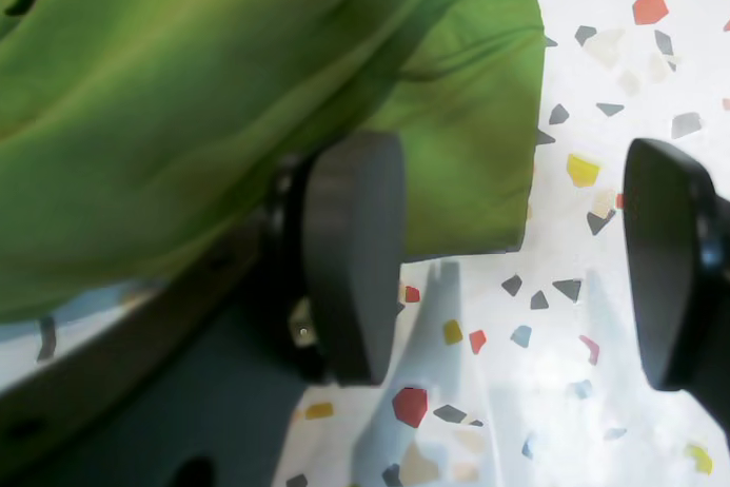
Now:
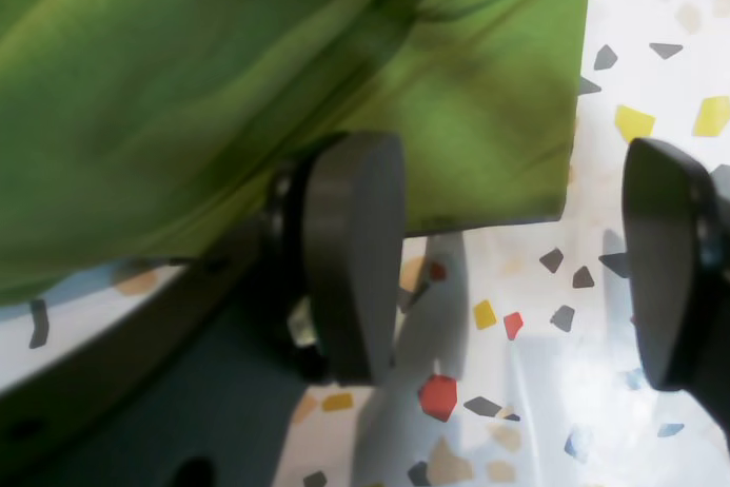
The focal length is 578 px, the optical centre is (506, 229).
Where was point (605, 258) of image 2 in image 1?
[558, 284]
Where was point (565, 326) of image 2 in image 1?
[523, 342]
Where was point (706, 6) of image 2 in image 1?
[643, 74]
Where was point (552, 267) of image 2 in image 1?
[512, 291]
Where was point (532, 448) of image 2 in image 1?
[493, 451]
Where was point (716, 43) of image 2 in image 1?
[652, 104]
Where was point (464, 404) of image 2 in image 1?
[433, 412]
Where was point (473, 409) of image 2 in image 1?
[441, 416]
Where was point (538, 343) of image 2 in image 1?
[500, 357]
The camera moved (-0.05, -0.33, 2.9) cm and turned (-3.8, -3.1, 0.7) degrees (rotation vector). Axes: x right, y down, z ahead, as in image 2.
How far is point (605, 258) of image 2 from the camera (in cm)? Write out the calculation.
Match in image 1: (558, 284)
Lens distortion: small
Corrected for the turn = (558, 284) rotated by (3.8, 3.1, -0.7) degrees = (590, 245)
Shift in x = 590 − 605 = -15 px
Pixels from centre = 590 − 506 = 84 px
Depth = (focal length × move right − pixels from centre × move ahead) ÷ shift = (578 × (-0.05) − 84 × 2.9) ÷ (-15) = (-28.9 − 243.6) ÷ (-15) = -272.5 ÷ (-15) = 18.2 cm
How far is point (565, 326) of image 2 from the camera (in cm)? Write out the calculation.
Match in image 1: (523, 342)
Lens distortion: small
Corrected for the turn = (523, 342) rotated by (3.8, 3.1, -0.7) degrees = (555, 303)
Shift in y = 303 − 326 = -23 px
Pixels from centre = 303 − 229 = 74 px
Depth = (focal length × move down − pixels from centre × move ahead) ÷ shift = (578 × (-0.33) − 74 × 2.9) ÷ (-23) = (-190.74 − 214.6) ÷ (-23) = -405.34 ÷ (-23) = 17.6 cm
